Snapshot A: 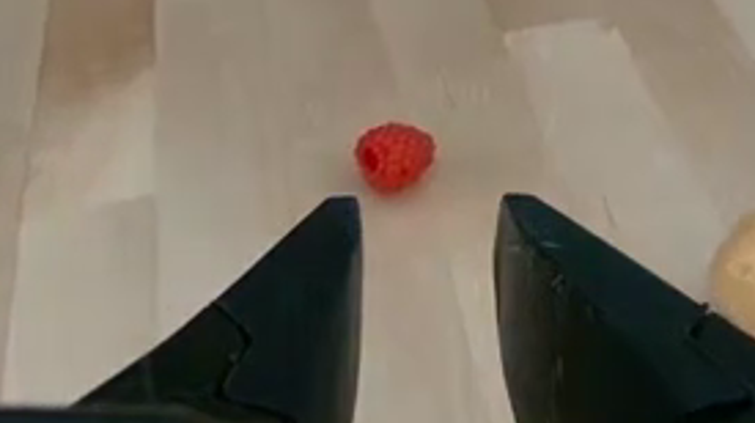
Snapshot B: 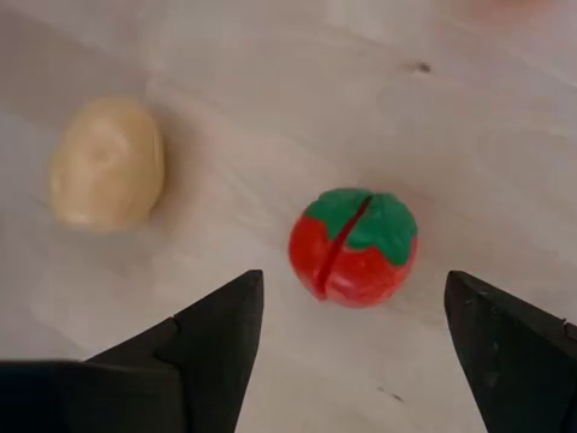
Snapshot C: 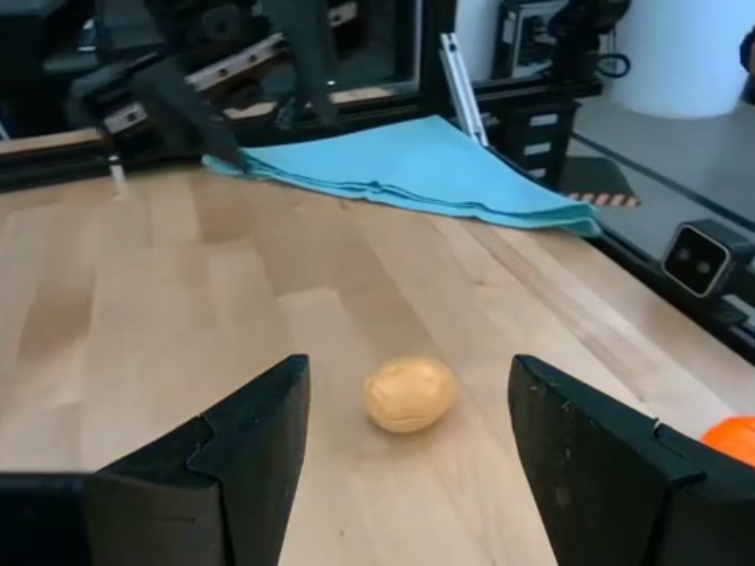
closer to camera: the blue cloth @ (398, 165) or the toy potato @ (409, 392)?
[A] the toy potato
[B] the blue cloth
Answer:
A
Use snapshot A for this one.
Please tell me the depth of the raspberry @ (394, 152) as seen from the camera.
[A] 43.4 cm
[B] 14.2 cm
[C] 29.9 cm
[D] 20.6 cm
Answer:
C
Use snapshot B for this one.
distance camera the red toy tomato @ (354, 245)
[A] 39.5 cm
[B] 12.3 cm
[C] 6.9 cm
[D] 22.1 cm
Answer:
B
